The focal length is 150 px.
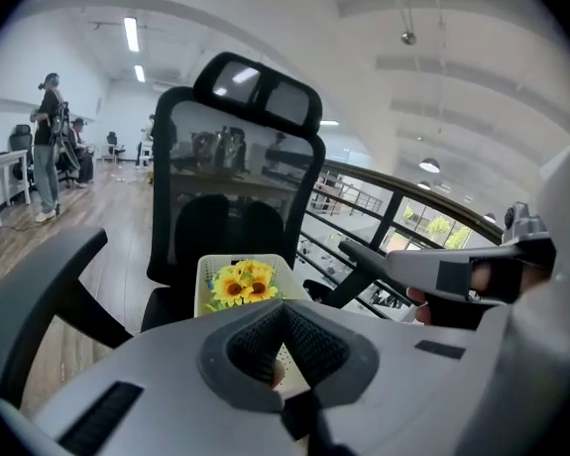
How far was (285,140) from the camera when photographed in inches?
16.85

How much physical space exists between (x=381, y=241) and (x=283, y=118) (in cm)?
80.2

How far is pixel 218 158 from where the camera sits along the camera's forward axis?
0.352 m

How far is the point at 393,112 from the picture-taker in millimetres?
3107

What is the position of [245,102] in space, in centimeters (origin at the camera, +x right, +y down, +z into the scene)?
(-10.5, -33.8, 32.7)

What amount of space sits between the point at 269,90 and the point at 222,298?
54.6cm

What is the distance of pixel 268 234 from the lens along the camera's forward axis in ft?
1.546

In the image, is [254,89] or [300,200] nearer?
[254,89]

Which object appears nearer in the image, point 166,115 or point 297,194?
point 166,115

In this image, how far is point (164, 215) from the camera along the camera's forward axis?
1.009 feet

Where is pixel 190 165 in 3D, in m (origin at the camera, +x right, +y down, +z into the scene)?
(-0.233, -0.156, 0.320)

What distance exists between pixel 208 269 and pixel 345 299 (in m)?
0.403

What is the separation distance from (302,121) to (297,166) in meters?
0.141

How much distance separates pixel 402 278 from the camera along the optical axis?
0.336ft

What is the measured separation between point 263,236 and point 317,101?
0.451 meters

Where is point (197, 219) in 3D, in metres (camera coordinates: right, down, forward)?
(-0.226, -0.021, 0.358)

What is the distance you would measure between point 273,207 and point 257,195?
2.48 inches

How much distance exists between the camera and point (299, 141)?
0.449 m

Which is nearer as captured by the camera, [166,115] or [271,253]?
[166,115]

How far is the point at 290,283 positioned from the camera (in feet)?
1.377

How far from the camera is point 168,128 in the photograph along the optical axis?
26.6 centimetres
